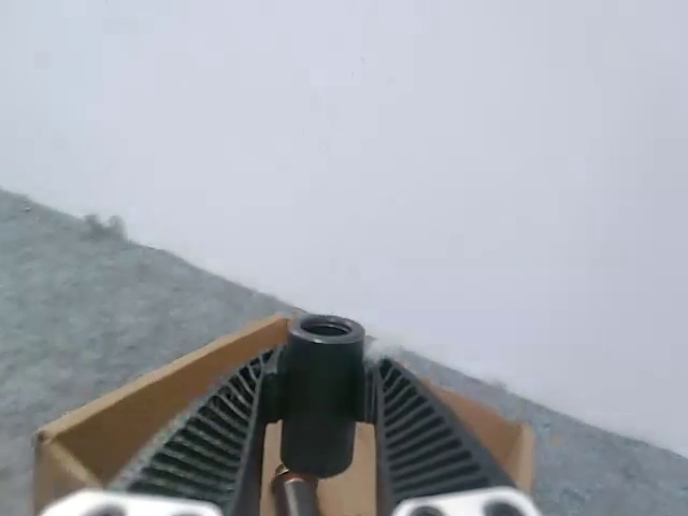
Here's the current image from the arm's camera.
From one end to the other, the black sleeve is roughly 4 centimetres.
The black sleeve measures 2 centimetres across.
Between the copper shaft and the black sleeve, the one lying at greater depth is the copper shaft.
